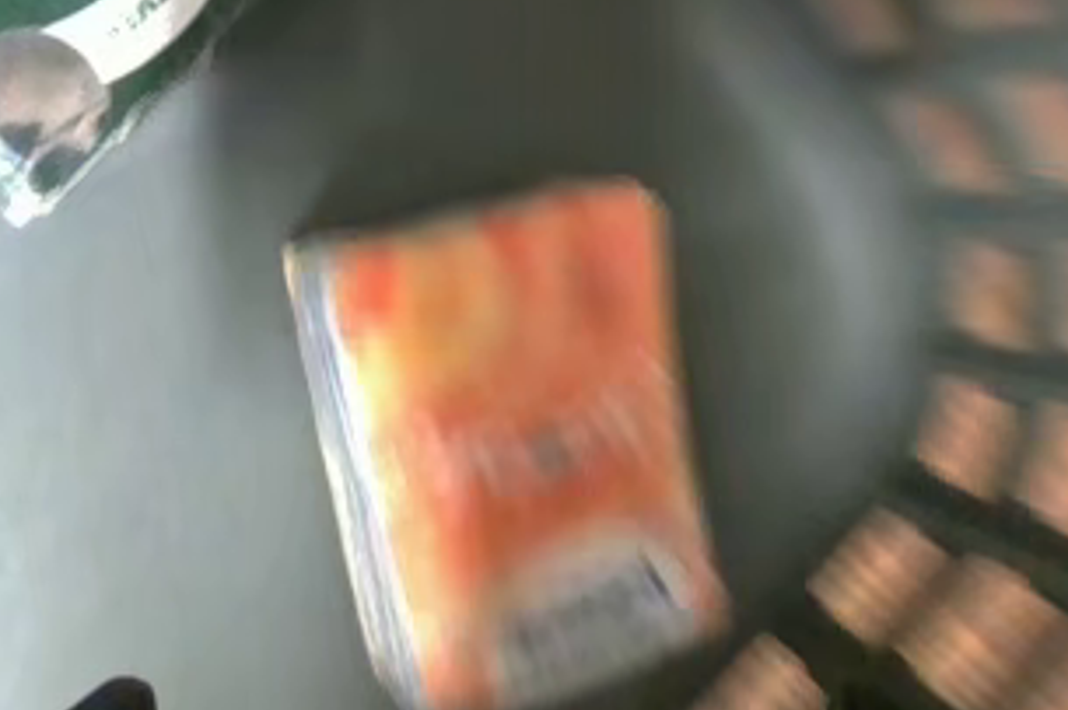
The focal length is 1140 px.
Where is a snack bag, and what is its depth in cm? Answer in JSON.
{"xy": [488, 313], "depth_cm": 17.1}
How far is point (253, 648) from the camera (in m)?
0.191
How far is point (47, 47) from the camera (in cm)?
14.9
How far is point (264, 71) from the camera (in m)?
0.177
